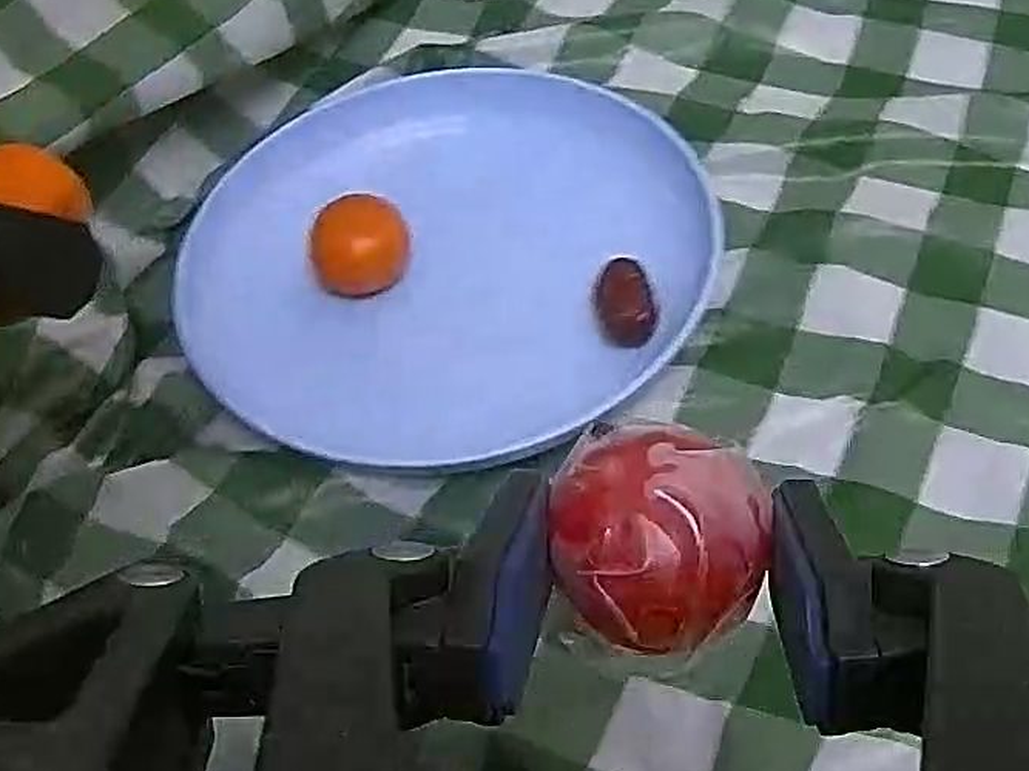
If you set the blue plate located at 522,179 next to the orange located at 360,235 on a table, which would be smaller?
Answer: the orange
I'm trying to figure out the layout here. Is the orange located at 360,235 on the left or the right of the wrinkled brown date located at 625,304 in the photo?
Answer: left
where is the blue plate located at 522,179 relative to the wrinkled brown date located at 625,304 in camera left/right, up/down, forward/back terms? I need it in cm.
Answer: left by 4.3 centimetres, up by 4.6 centimetres, forward by 6.1 centimetres
